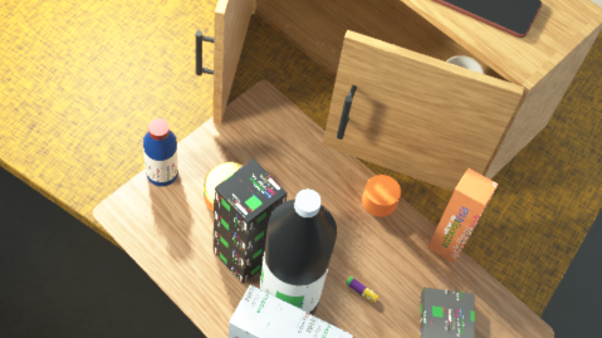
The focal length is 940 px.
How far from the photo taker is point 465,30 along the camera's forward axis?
1.31 m

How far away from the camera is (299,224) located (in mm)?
1154

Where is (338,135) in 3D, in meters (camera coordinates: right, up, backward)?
(0.056, 0.051, -1.432)

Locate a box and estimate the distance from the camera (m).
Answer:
(448, 322), 1.382 m

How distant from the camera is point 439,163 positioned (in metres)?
1.47

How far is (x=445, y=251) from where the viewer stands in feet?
4.75

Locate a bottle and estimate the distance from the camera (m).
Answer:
[298, 250], 1.175 m

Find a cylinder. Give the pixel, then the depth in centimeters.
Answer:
(381,195), 146.3 centimeters

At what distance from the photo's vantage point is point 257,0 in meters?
1.64

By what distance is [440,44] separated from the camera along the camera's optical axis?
165.1 cm

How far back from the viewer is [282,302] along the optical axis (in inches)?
51.04

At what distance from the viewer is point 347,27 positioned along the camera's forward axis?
1653mm
